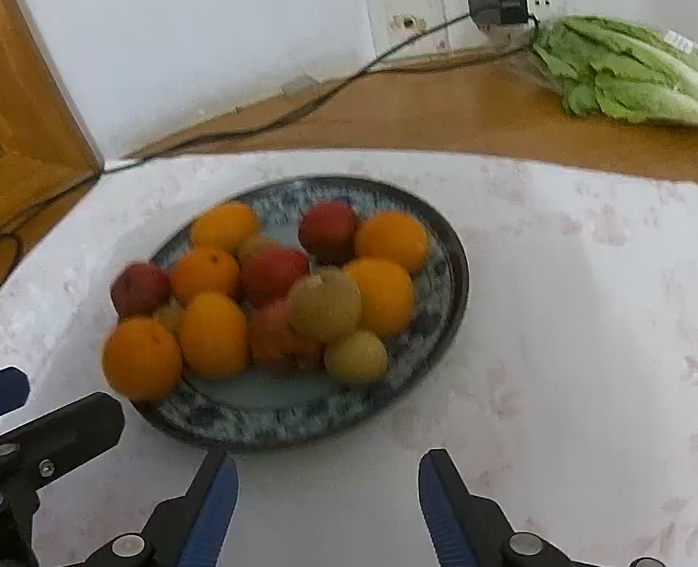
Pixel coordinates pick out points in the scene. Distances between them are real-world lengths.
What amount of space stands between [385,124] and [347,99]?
0.075 metres

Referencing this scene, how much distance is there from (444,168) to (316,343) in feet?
0.581

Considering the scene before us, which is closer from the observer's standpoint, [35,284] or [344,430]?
[344,430]

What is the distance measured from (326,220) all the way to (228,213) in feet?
0.186

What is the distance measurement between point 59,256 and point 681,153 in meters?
0.522

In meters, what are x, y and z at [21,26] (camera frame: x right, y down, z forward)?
(-0.312, -0.271, 0.294)

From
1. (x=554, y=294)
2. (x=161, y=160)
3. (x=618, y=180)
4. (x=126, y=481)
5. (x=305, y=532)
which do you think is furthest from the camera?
(x=161, y=160)

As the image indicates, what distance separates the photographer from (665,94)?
11.50 inches

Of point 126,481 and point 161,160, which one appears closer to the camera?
point 126,481

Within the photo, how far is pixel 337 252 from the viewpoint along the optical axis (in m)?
0.213

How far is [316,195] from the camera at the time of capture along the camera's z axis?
266 millimetres

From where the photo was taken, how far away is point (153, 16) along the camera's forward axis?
35.9 cm

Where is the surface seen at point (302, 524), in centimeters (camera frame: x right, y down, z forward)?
(-1.6, 8.7, 14.4)

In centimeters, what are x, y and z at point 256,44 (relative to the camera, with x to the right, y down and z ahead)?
(-9.3, -25.8, 41.8)

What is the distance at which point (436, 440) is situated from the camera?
16.0 cm

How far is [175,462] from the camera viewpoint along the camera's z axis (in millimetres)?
169

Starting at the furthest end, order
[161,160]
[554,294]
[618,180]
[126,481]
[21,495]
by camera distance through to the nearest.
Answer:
[161,160] > [618,180] > [554,294] > [126,481] > [21,495]

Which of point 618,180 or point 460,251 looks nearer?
point 460,251

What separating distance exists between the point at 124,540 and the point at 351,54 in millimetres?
495

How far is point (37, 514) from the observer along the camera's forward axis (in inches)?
6.10

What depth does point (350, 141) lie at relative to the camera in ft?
1.149

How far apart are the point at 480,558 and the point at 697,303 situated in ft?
0.638

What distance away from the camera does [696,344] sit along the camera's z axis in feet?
0.532
